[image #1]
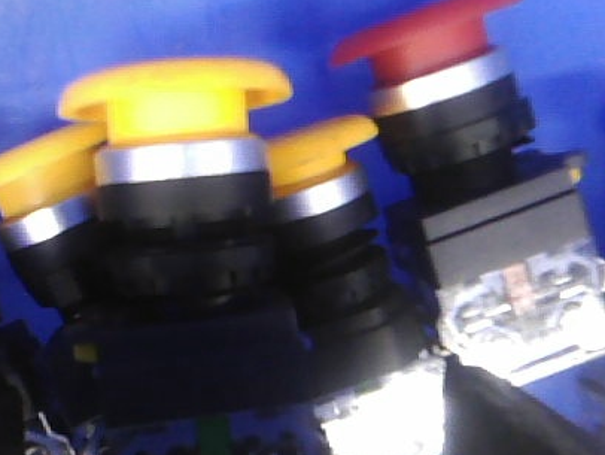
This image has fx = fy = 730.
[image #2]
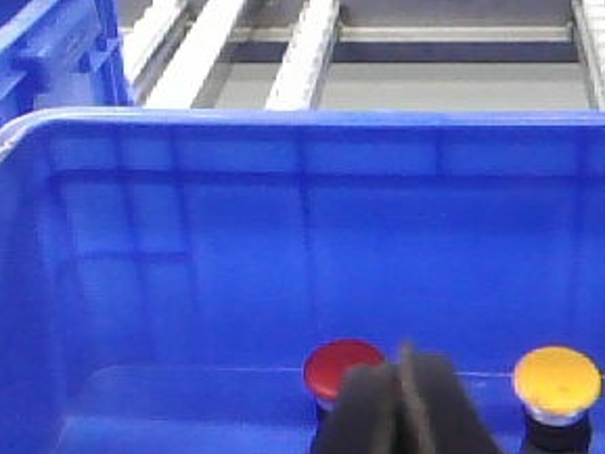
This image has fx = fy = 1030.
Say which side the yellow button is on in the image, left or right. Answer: right
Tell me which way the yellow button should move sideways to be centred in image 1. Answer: right
